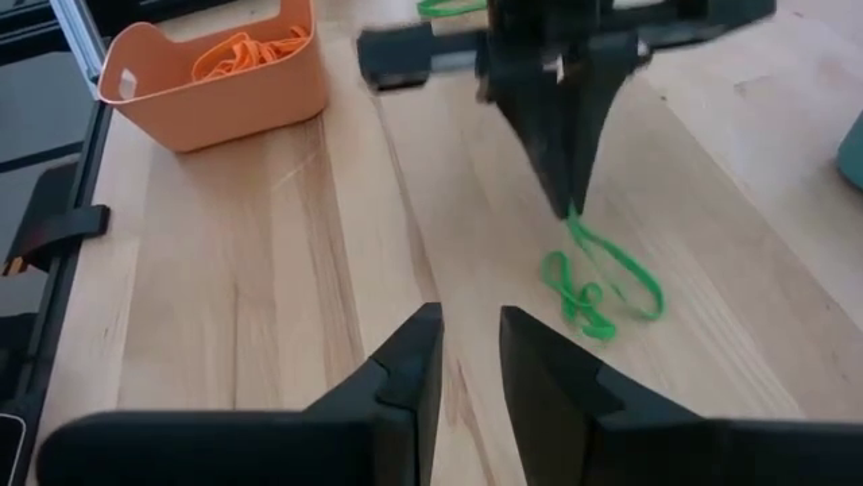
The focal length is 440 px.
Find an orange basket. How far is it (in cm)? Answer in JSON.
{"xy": [193, 115], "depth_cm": 30.4}
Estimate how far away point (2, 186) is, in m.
1.629
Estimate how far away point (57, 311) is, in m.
0.277
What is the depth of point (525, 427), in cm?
8.6
